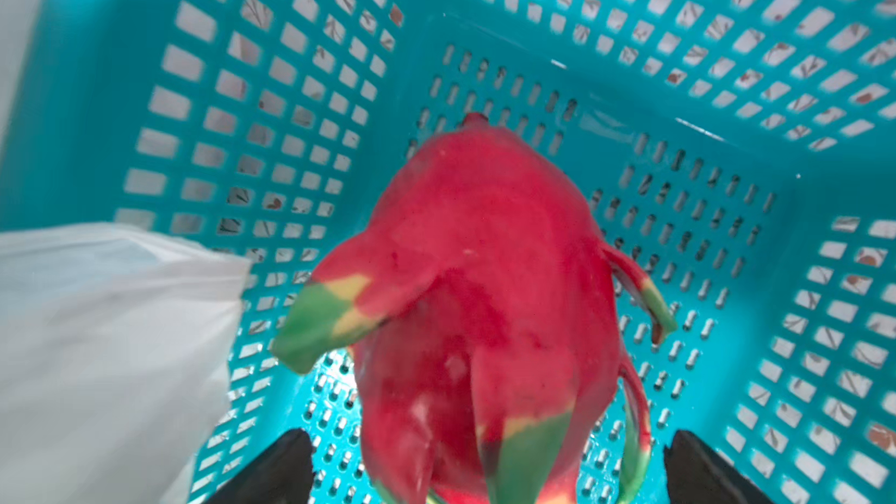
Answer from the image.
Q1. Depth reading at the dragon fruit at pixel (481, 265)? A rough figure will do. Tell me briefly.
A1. The depth is 8 cm.

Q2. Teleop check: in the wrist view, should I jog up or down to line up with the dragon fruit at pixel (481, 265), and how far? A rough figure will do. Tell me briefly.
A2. 5 cm up.

